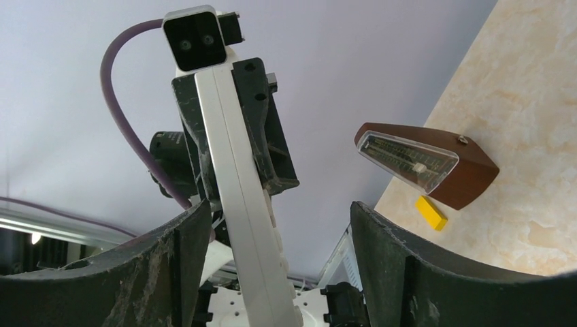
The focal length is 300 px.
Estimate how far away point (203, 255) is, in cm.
13.2
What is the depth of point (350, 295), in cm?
49.4
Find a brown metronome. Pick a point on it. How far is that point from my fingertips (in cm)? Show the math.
Where the fingertips would meet: pixel (280, 206), depth ≈ 14.9 cm
Brown metronome: pixel (431, 157), depth ≈ 43.1 cm
Ahead = object depth - fingertip depth = 43.1 - 14.9 = 28.2 cm
Right of the fingertips ≈ 21.4 cm
Down from the fingertips ≈ -3.3 cm
Straight-line distance = √(ahead² + right² + down²) = √(28.2² + 21.4² + (-3.3)²) = 35.6 cm
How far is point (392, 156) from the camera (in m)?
0.440
